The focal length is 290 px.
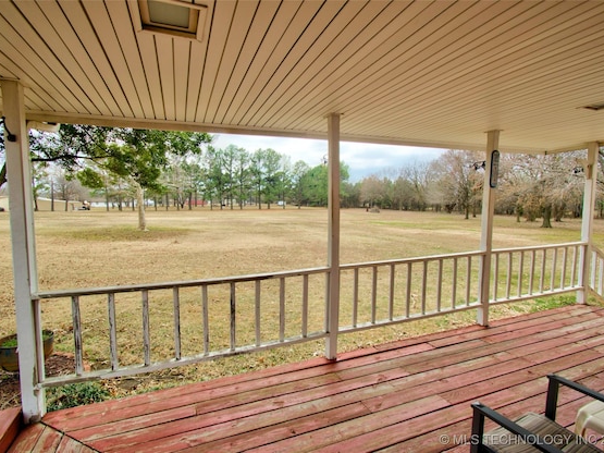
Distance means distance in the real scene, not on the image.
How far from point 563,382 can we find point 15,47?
10.0 feet

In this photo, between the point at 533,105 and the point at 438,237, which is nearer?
the point at 533,105

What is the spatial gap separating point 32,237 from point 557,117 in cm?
434

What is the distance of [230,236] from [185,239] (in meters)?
1.64

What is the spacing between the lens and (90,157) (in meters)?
5.08

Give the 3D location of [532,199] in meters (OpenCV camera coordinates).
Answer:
(10.18, -1.19, 13.44)

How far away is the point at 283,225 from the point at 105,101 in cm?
1137

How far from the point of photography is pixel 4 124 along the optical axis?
1613mm

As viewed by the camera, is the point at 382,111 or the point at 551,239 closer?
the point at 382,111

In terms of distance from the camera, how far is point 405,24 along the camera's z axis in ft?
4.06

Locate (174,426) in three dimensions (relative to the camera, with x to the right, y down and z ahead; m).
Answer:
(-0.84, 1.30, 1.81)

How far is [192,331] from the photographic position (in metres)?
4.48

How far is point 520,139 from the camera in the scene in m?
3.79

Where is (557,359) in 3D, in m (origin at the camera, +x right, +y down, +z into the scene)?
(2.33, 1.23, 2.79)

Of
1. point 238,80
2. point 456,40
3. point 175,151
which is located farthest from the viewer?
point 175,151

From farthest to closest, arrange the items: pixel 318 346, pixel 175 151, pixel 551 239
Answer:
pixel 551 239 → pixel 175 151 → pixel 318 346

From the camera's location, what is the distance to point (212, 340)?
4.26m

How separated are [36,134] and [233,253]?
18.2ft

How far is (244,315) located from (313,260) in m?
3.62

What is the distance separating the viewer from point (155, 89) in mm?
1842

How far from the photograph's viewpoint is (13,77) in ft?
5.13

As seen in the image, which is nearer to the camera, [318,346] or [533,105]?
[533,105]

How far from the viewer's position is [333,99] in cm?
213
